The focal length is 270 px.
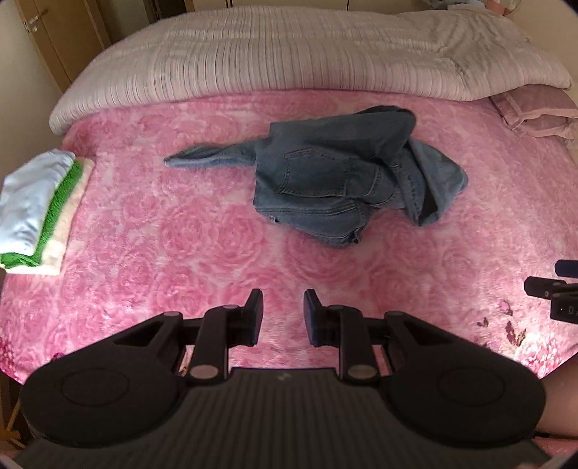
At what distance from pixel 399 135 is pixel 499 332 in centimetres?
41.6

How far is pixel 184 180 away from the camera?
1.794 feet

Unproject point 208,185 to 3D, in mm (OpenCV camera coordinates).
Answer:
(-165, -98, 541)

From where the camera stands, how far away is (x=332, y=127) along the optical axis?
40.5 centimetres

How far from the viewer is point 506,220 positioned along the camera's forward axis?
502 mm

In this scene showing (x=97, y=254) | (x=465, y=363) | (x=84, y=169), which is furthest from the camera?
(x=84, y=169)

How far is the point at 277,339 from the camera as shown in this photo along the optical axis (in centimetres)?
39.7

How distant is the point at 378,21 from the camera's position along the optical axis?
785mm

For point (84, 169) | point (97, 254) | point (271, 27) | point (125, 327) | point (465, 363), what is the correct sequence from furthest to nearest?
point (271, 27) > point (84, 169) > point (97, 254) > point (125, 327) > point (465, 363)

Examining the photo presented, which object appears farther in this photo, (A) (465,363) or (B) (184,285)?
(B) (184,285)

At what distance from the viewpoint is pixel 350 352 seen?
72 millimetres

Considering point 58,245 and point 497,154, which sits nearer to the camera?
point 58,245

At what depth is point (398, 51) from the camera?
66.6 cm

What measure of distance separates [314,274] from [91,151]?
68.4cm

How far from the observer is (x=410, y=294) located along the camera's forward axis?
42.9 centimetres

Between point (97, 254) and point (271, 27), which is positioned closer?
point (97, 254)

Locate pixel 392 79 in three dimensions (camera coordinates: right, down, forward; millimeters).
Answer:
(292, -433, 645)

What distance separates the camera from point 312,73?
64.0 centimetres

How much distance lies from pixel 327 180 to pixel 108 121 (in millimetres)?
703

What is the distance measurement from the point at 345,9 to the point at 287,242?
1900 millimetres

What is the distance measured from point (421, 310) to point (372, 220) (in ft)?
0.629

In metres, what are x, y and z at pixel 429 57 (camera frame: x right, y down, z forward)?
(0.455, -0.567, 0.660)

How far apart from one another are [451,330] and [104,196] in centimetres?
76.8
